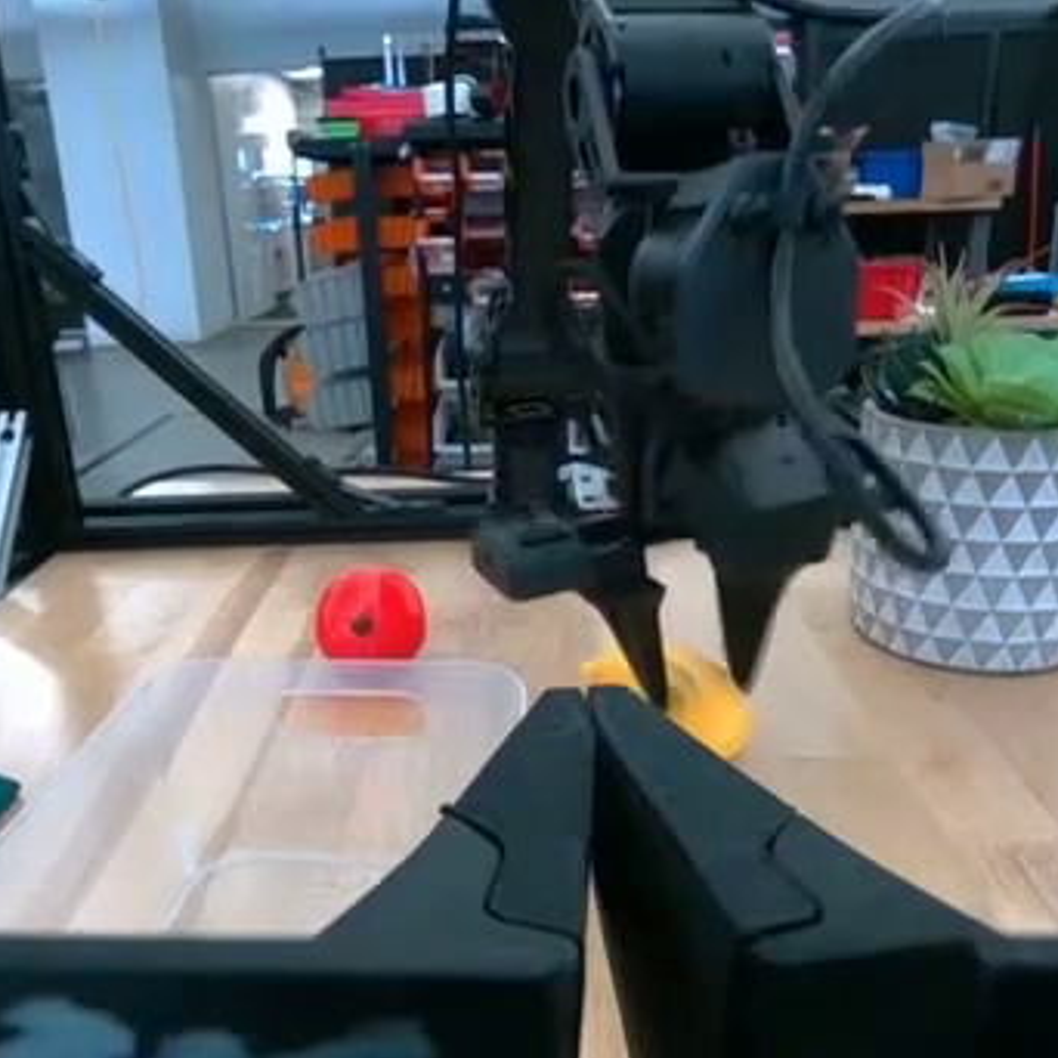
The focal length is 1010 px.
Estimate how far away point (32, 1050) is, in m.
0.036
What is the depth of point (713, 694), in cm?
44.9
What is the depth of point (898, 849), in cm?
37.9
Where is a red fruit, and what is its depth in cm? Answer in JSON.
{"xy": [372, 601], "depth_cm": 52.5}
